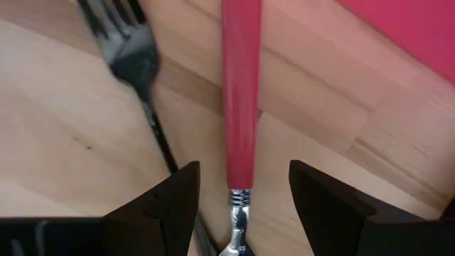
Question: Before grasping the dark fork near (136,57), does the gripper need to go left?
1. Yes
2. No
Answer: 1

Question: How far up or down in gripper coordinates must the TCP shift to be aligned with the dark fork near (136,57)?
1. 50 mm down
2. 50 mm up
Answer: 2

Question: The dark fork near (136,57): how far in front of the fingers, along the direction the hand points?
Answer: 16 mm

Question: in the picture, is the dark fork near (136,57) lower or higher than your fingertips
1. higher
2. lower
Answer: 1

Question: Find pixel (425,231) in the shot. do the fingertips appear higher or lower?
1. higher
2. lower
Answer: 1

